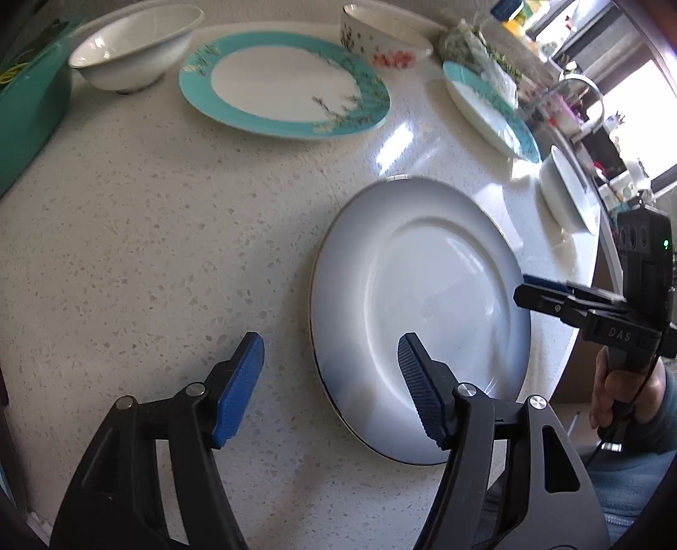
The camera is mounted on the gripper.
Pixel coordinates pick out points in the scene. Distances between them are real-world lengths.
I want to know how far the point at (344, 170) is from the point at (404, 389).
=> The segment joining the point at (344, 170) and the point at (404, 389) has a length of 5.9 inches.
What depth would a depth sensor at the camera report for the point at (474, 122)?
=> The point at (474, 122) has a depth from the camera of 10.1 inches.
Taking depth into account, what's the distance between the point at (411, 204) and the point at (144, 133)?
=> The segment joining the point at (411, 204) and the point at (144, 133) has a length of 8.0 inches.
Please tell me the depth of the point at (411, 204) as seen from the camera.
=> The point at (411, 204) is at a depth of 6.9 inches.
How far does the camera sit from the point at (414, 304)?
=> From the viewpoint of this photo, the point at (414, 304) is 6.4 inches away.
